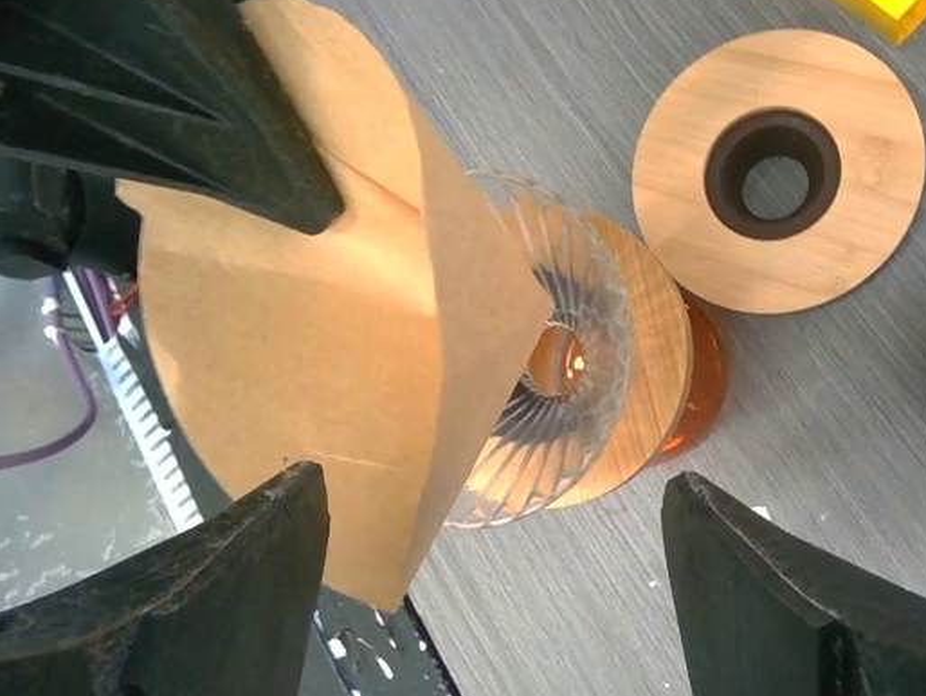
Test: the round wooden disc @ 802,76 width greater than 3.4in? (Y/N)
Y
